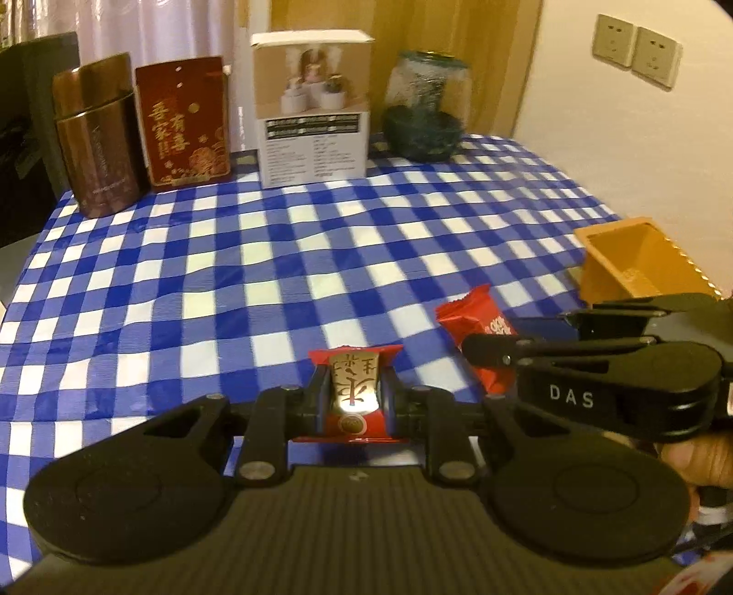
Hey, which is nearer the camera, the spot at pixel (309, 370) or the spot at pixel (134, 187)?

the spot at pixel (309, 370)

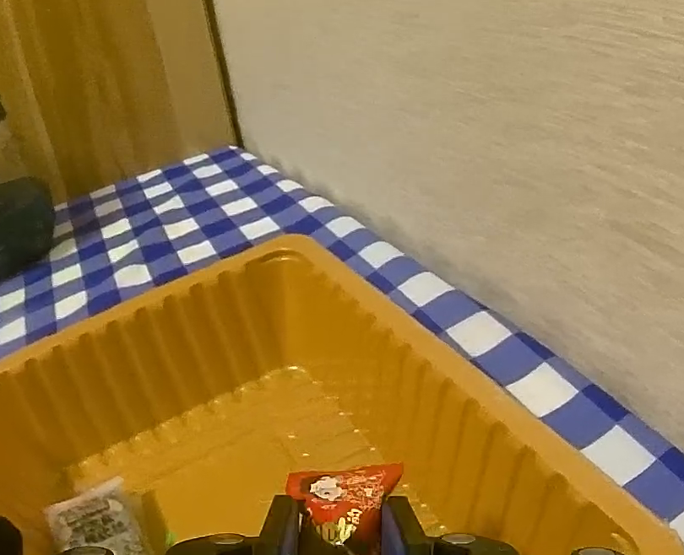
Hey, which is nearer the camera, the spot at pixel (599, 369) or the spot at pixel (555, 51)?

the spot at pixel (555, 51)

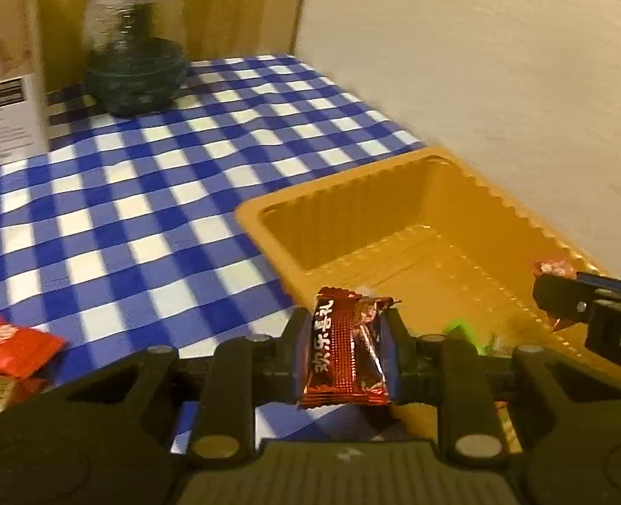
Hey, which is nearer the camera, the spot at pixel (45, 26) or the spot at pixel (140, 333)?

the spot at pixel (140, 333)

